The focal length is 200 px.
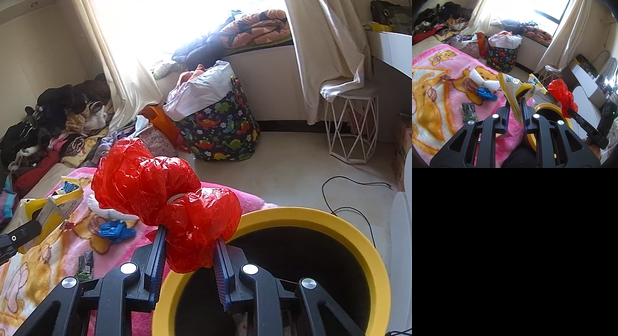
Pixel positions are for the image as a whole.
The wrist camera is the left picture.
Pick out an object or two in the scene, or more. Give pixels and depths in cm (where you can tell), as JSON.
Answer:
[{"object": "black cable", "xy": [356, 209]}, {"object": "dinosaur-print basket", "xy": [219, 132], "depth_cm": 118.5}, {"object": "yellow bin", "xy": [380, 274]}, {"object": "white wire stool", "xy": [351, 125]}, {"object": "crumpled red plastic bag", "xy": [168, 190], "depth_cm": 12.5}]

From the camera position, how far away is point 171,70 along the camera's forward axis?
157.5 centimetres

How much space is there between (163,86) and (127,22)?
81.7 centimetres

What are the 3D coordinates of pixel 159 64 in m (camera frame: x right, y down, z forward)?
(-0.407, -0.969, 1.632)

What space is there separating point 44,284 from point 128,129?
1.358 meters

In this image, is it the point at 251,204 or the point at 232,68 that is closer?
the point at 251,204

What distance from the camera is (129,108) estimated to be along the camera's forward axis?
1.640 metres

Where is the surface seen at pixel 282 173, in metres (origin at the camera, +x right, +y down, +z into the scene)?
(0.445, 0.028, 1.092)

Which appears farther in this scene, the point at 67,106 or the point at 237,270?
the point at 67,106

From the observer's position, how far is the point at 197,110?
3.665 ft

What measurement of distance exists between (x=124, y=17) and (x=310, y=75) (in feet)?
5.738

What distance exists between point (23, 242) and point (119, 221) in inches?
9.75

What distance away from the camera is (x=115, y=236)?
33.4 centimetres

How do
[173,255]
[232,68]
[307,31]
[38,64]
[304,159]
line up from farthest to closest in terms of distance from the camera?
[38,64] > [232,68] > [304,159] > [307,31] > [173,255]

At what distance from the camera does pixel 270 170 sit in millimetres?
1153

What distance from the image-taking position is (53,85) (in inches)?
71.17

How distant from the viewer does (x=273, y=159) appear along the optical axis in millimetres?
1219

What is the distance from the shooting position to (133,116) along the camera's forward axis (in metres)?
1.599
